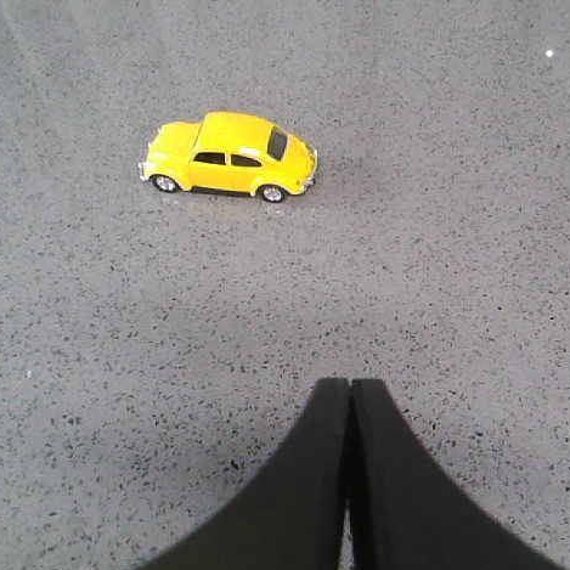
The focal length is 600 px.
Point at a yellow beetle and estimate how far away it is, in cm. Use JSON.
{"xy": [236, 152], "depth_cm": 35.9}
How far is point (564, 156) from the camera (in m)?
0.405
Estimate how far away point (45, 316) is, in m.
0.332
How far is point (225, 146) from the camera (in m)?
0.358
